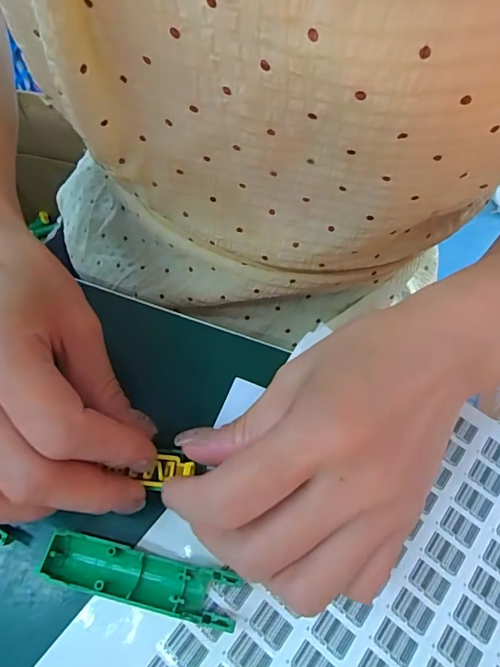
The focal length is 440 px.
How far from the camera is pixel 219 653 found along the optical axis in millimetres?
165

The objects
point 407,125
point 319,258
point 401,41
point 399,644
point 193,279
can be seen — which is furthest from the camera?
point 193,279

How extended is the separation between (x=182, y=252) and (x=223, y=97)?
0.128 meters

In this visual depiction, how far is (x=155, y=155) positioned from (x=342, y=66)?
0.340 feet

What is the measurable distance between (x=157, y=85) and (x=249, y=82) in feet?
0.132

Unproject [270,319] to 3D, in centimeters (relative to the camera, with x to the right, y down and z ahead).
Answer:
(1.4, -1.0, 30.4)

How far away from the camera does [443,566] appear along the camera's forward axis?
180 millimetres

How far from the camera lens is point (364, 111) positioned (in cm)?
14.2

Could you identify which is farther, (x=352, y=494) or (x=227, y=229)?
(x=227, y=229)

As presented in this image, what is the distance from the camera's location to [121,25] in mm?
150

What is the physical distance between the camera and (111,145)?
203mm

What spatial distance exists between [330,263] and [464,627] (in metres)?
0.172

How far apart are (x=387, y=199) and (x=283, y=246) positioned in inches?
2.47

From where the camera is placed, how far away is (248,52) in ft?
0.454

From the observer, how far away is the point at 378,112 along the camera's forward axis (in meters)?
0.140

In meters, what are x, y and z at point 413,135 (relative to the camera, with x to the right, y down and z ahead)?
(0.055, -0.066, 0.147)

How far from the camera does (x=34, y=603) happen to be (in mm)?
174

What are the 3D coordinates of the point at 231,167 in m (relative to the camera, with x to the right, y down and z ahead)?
(-0.008, -0.075, 0.199)

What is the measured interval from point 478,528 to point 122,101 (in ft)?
0.758

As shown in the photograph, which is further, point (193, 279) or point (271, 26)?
point (193, 279)

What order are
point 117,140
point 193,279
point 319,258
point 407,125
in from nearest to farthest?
point 407,125 < point 117,140 < point 319,258 < point 193,279

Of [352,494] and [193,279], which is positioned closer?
[352,494]

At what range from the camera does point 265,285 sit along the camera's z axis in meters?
0.267
